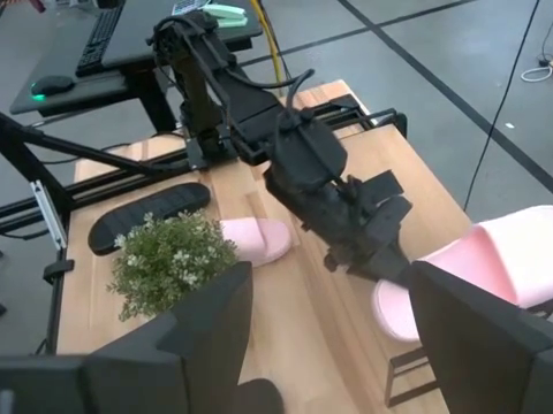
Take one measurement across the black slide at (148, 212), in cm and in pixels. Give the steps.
Real size ≈ 25.0 cm
Endpoints: (89, 242), (204, 186)
Size in the image = √((204 − 89)² + (242 − 186)²) = 128 px
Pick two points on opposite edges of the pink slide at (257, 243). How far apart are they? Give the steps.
Real size ≈ 8.9 cm
Endpoints: (255, 219), (259, 265)
Size in the image = √((259 − 255)² + (265 − 219)²) = 46 px
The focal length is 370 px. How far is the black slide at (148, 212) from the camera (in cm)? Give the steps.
Depth = focal length × real size / size in the image = 370 × 25.0 / 128 = 72.3 cm
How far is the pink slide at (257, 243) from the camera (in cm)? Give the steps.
Depth = focal length × real size / size in the image = 370 × 8.9 / 46 = 71.6 cm
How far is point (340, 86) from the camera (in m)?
1.044
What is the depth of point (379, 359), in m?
0.569
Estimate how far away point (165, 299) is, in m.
0.503
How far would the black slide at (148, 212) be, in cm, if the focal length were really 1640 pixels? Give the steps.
Depth = focal length × real size / size in the image = 1640 × 25.0 / 128 = 320.3 cm
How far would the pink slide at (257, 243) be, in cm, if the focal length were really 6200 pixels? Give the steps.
Depth = focal length × real size / size in the image = 6200 × 8.9 / 46 = 1199.6 cm
